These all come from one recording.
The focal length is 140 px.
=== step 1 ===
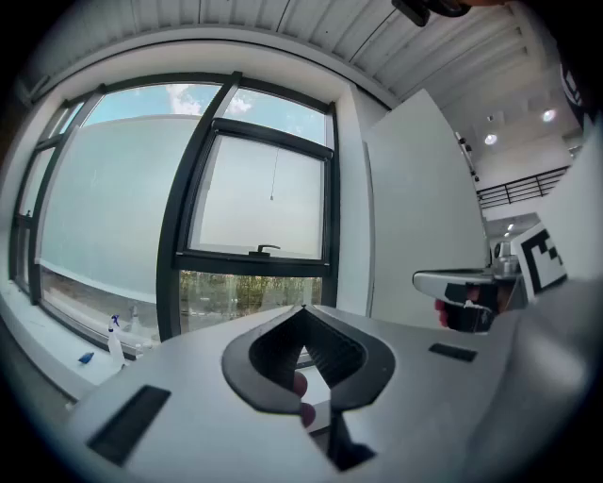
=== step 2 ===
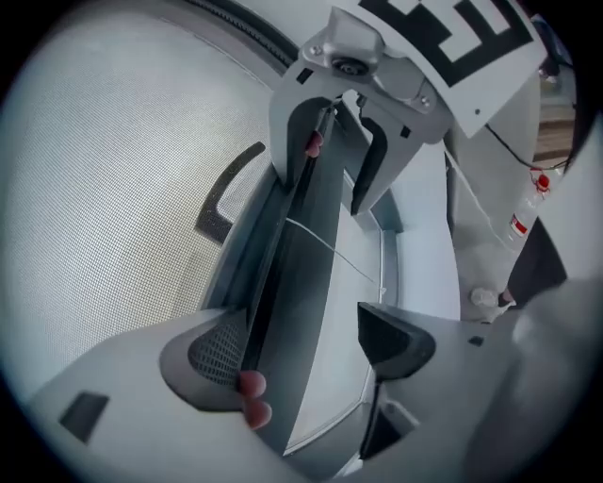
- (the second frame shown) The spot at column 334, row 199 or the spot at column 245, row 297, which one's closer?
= spot at column 245, row 297
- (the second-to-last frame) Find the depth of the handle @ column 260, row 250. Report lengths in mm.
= 777
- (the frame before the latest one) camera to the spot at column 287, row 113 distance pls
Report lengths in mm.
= 982
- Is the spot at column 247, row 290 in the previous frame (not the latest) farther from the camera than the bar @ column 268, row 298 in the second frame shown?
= Yes.
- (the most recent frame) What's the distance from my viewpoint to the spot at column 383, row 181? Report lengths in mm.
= 100
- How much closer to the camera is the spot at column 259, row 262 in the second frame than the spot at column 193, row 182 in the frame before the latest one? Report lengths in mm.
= 517
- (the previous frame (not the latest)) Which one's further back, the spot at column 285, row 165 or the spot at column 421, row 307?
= spot at column 285, row 165
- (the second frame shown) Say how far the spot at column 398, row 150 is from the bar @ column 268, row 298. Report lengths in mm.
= 139
